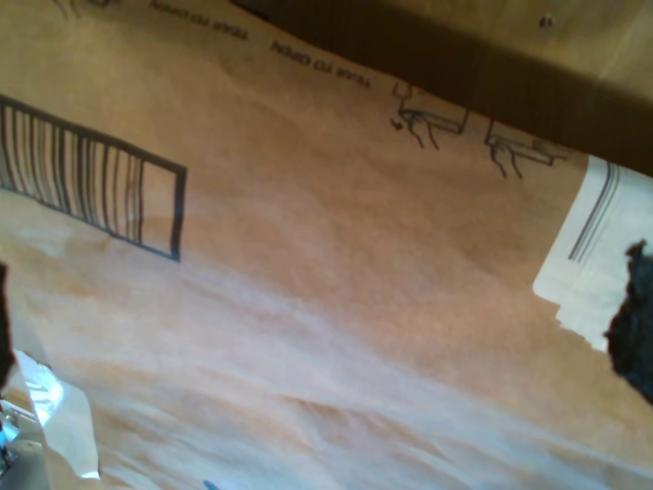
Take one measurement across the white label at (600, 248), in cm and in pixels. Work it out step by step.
True size ≈ 4.3 cm
Edges: (566, 328), (635, 171)
Size in the image = √((635 − 566)² + (328 − 171)²) = 171 px
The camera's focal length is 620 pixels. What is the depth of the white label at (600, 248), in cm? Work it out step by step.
Distance from the camera = focal length × true size ÷ size in the image = 620 × 4.3 ÷ 171 = 15.6 cm
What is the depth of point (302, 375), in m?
0.230
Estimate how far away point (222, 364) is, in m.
0.254
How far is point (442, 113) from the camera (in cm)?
15.4
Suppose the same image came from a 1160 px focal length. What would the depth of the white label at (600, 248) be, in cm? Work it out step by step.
Distance from the camera = focal length × true size ÷ size in the image = 1160 × 4.3 ÷ 171 = 29.2 cm
